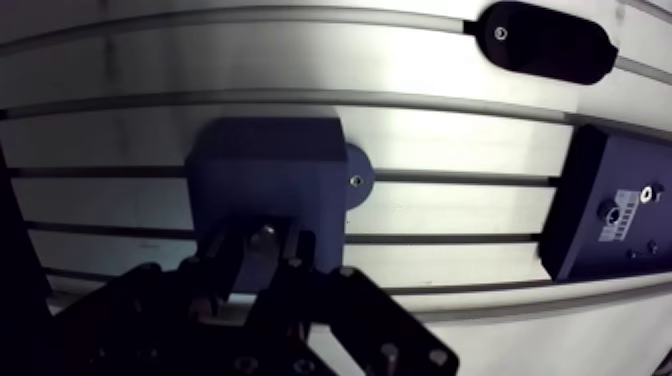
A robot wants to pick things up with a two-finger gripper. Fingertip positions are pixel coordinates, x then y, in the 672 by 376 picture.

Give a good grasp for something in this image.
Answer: [[592, 229], [621, 188]]

